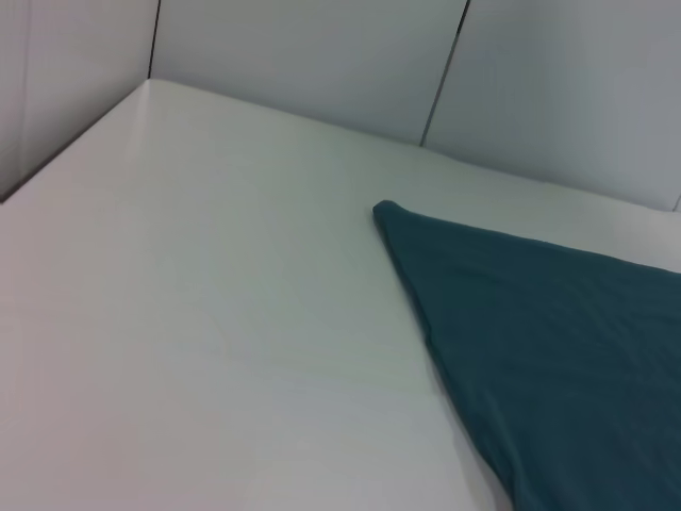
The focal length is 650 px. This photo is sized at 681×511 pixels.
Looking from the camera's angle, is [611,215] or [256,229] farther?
[611,215]

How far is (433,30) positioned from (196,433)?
69.7cm

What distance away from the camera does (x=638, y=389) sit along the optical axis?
459mm

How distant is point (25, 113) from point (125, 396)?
0.33 m

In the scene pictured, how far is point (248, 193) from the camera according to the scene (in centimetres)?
60.3

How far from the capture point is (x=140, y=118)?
0.71 metres

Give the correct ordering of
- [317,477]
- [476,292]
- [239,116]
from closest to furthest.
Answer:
[317,477] < [476,292] < [239,116]

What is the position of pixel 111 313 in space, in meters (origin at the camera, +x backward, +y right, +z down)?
(-0.377, -0.129, 0.031)

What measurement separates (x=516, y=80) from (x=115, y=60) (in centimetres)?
51.6

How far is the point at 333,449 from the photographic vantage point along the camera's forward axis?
0.32m

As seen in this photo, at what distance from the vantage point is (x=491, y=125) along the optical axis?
0.91 m

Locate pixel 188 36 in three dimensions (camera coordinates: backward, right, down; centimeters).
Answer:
(-84.4, -18.7, -28.9)

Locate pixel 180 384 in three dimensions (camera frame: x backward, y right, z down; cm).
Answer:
(-33.6, -7.9, 6.5)

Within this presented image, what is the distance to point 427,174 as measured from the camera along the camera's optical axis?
2.690ft

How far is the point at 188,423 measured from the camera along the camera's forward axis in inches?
12.31

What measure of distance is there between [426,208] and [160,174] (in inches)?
11.08

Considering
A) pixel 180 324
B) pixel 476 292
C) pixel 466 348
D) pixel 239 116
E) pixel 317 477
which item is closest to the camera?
pixel 317 477

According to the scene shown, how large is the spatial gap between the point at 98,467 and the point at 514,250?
18.58 inches

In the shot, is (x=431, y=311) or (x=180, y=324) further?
(x=431, y=311)

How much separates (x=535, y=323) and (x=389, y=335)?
0.14 m

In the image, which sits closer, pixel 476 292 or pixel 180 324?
pixel 180 324

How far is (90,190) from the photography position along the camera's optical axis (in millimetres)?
520

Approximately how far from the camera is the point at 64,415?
0.973ft
